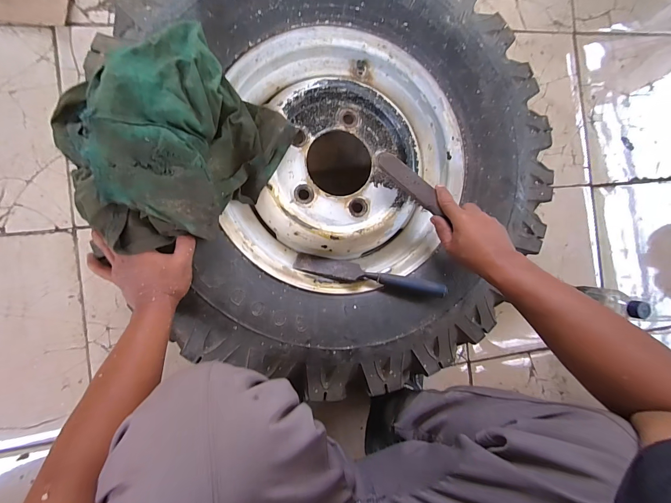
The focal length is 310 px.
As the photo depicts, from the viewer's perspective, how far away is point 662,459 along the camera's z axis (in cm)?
21.9

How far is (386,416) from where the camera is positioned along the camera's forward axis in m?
0.574

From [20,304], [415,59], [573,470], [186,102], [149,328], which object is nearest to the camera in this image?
[573,470]

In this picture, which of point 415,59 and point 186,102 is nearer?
point 186,102

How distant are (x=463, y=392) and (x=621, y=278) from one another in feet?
2.589

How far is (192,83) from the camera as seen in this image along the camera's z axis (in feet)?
1.320

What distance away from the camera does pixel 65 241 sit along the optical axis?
601mm

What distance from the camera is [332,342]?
475 millimetres

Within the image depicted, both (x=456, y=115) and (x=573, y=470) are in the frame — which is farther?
(x=456, y=115)

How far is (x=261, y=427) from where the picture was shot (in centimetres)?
21.7

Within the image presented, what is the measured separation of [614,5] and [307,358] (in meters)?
1.182

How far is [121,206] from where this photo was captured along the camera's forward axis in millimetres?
406

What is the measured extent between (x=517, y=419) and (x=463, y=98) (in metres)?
0.491

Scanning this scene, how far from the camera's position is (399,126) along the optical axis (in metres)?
0.540

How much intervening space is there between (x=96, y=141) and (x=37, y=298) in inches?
17.12

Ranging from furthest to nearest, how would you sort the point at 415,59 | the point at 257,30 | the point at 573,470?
the point at 415,59
the point at 257,30
the point at 573,470

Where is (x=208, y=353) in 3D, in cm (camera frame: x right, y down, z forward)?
(-18.6, 15.1, 45.7)

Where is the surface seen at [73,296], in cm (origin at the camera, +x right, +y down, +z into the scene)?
(-50.9, 8.8, 60.5)

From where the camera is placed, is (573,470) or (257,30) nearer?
(573,470)

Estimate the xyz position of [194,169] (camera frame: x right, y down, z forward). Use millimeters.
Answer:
(-182, -106, 401)

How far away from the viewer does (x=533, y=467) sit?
0.274 m

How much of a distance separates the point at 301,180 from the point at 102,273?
31.8cm

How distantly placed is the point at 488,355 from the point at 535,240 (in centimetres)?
36.4
